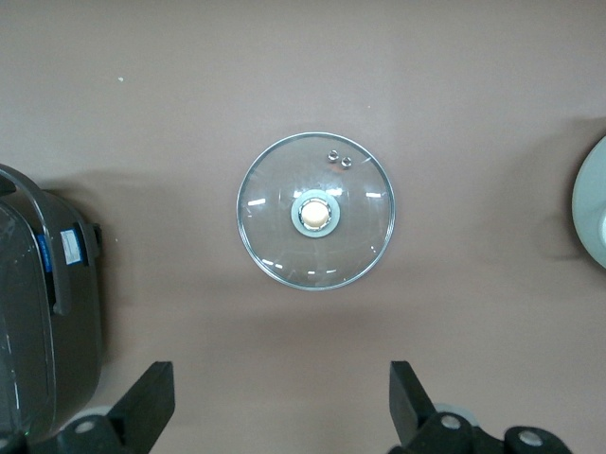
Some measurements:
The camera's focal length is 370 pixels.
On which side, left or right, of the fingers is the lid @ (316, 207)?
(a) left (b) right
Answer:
(b) right
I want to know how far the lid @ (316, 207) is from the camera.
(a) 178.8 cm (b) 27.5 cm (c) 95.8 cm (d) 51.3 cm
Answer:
(d) 51.3 cm
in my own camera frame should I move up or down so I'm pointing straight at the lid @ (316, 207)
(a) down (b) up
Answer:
(b) up
